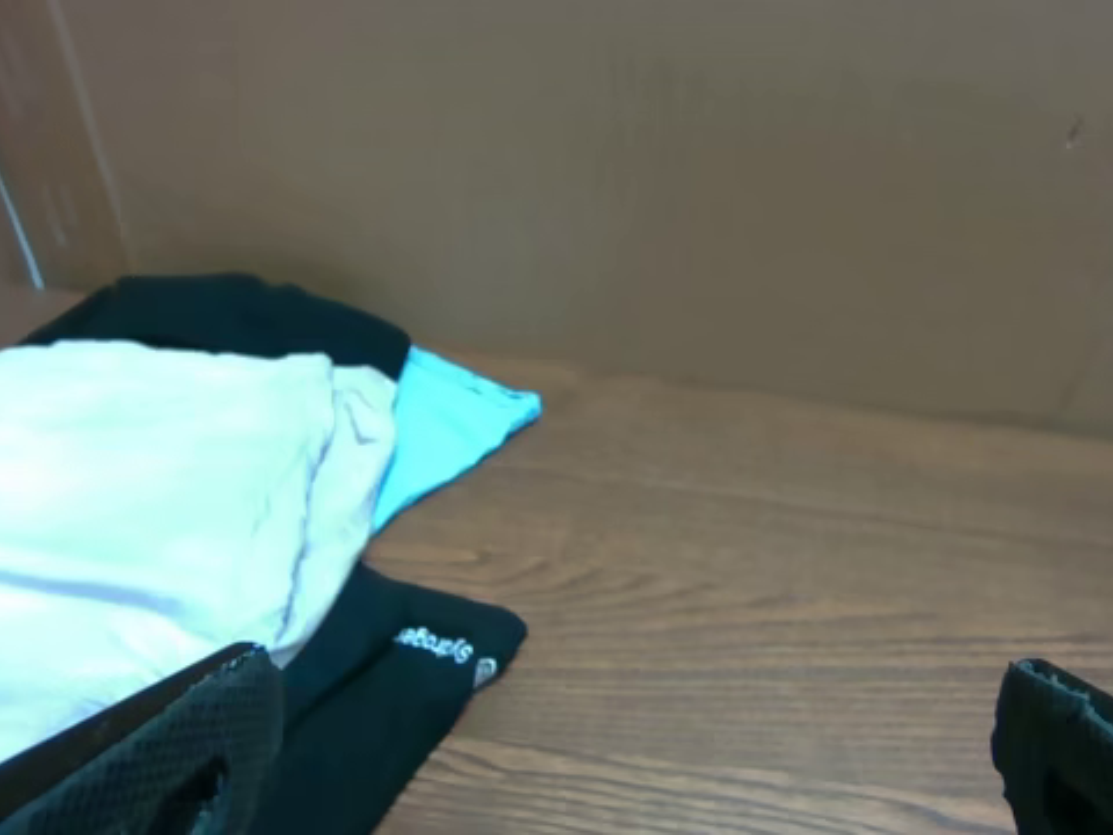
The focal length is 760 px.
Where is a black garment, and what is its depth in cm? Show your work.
Pixel: (219, 314)
Edges: (76, 304), (406, 335)
Size in the image = sqrt((406 - 76)^2 + (335 - 304)^2) = 331 px
Actual size ≈ 25.2 cm
Depth = focal length * actual size / size in the image = 760 * 25.2 / 331 = 57.9 cm
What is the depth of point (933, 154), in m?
0.541
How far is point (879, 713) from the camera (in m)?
0.375
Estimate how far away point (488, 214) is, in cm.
58.2
